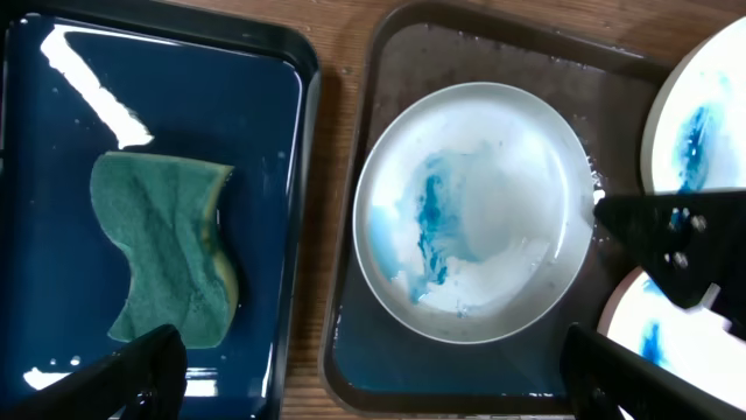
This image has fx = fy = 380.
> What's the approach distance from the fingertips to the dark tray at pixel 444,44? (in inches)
Approx. 8.6 in
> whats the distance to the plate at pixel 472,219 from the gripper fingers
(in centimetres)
Approx. 20.3 cm
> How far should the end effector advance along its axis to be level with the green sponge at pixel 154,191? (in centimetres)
Approx. 12.2 cm
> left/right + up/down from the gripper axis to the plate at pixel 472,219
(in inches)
Right 2.9 in and down 2.3 in
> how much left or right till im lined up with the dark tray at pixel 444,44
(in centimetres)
Right 5.0 cm
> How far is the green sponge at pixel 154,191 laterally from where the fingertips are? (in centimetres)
Left 12.3 cm
